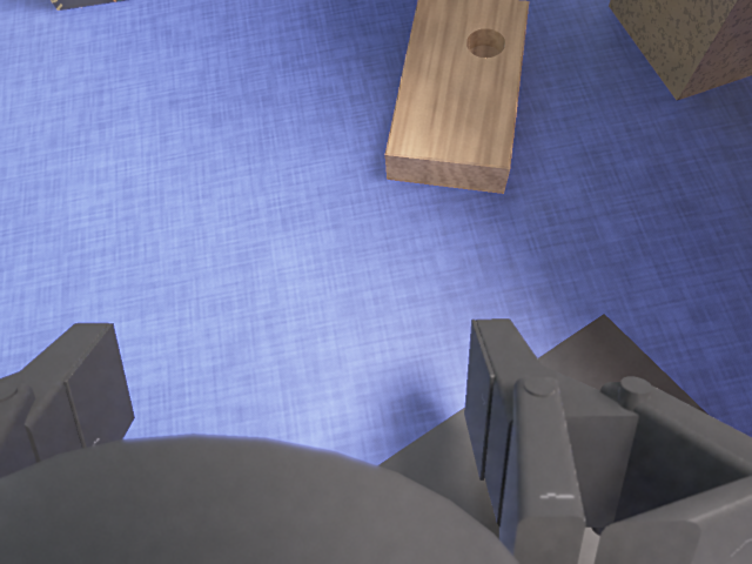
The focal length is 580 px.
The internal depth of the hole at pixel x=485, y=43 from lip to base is 0.6 centimetres.
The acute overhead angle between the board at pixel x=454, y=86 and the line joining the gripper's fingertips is 79°.
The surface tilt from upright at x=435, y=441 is 79°.
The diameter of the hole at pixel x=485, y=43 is 1.1 centimetres.
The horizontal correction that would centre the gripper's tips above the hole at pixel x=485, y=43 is 11.1 centimetres.
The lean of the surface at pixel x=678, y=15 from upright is 0°.
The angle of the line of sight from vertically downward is 23°.
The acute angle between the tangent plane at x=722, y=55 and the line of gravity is 0°.
